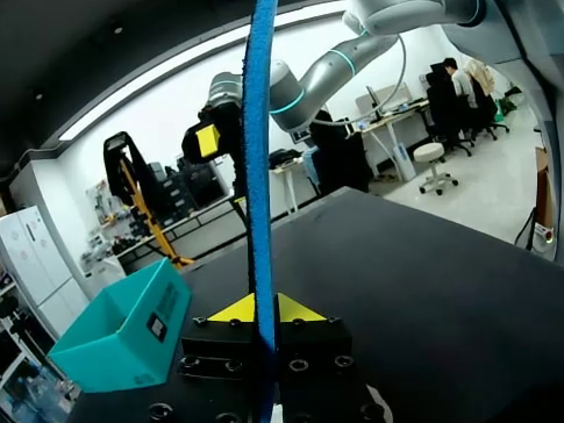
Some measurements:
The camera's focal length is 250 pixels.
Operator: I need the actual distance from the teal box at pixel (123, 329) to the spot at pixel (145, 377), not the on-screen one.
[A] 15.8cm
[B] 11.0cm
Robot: [B] 11.0cm
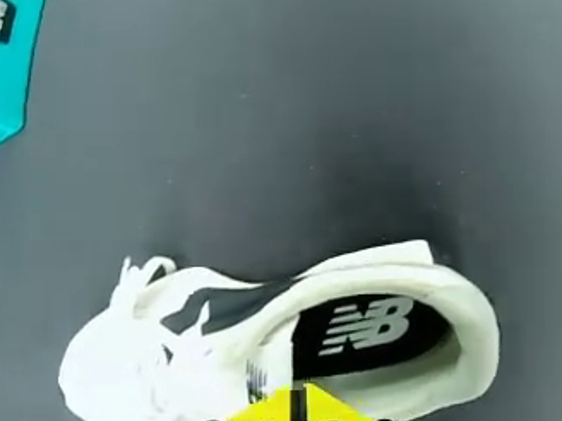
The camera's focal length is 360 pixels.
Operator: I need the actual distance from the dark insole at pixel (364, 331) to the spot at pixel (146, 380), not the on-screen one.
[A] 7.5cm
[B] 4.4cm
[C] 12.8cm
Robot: [C] 12.8cm
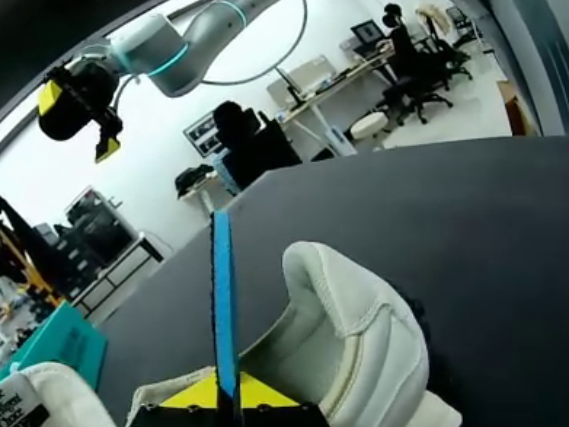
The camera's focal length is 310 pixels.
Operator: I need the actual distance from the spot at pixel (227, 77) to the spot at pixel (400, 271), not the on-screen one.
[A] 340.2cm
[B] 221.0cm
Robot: [A] 340.2cm
